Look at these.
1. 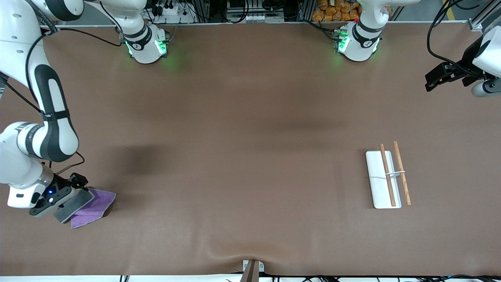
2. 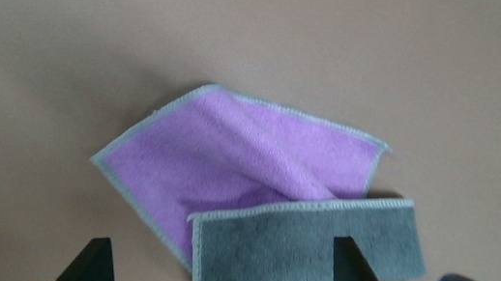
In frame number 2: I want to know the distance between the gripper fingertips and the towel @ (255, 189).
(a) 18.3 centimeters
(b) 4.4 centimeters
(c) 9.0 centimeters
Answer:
(c)
